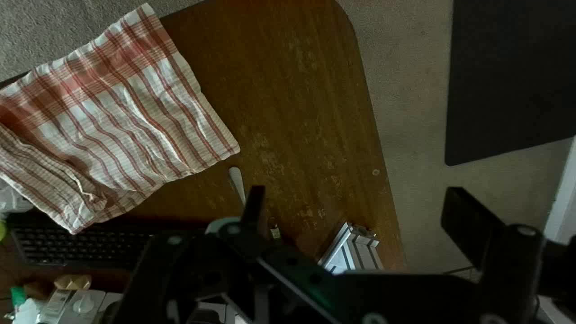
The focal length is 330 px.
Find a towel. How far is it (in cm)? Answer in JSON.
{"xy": [121, 107], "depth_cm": 53.6}
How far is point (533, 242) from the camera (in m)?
0.11
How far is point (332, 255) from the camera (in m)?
0.77
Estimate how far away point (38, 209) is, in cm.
65.5
